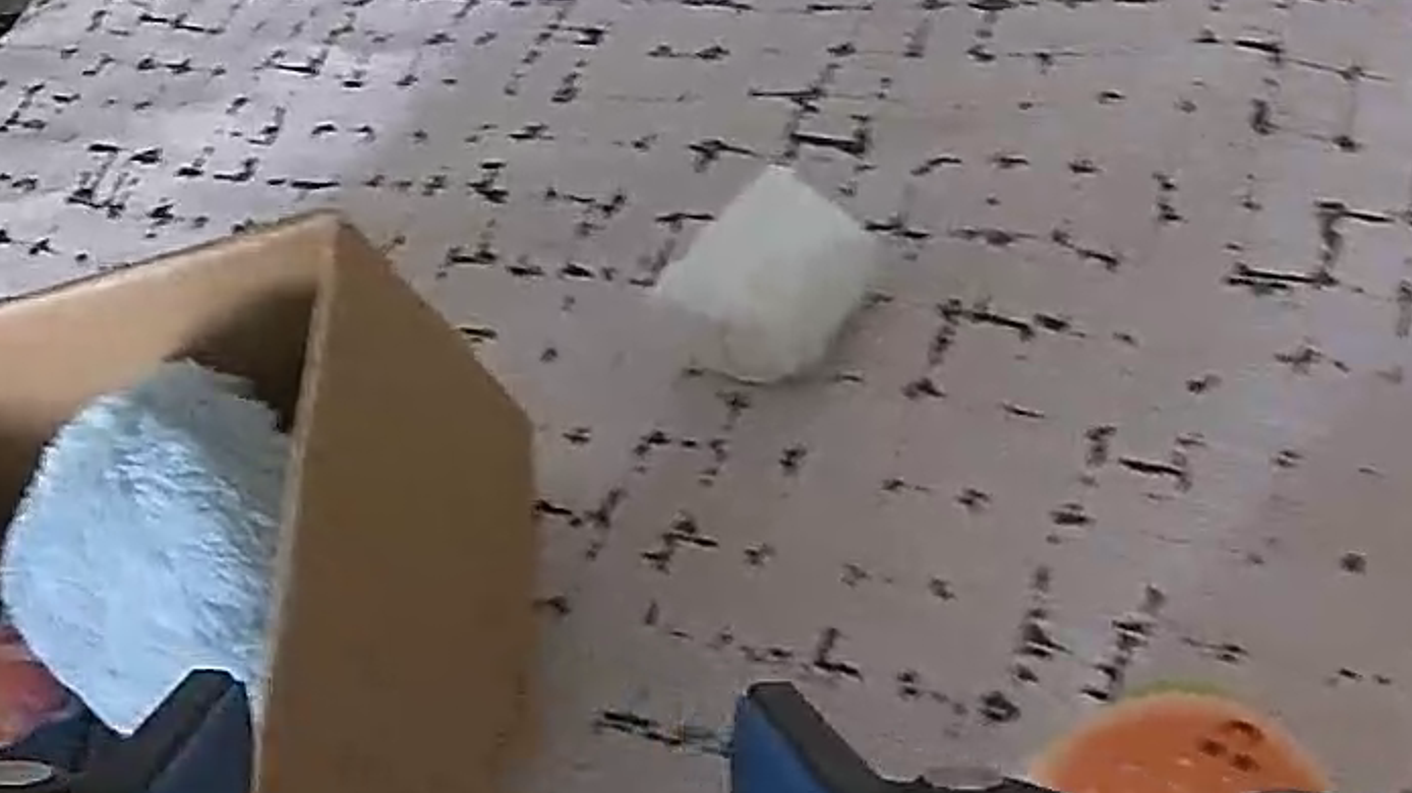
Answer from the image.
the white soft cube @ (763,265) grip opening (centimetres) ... 4.3
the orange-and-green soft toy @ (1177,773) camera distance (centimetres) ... 20.8
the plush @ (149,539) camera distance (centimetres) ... 26.3
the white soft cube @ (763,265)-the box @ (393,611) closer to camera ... box
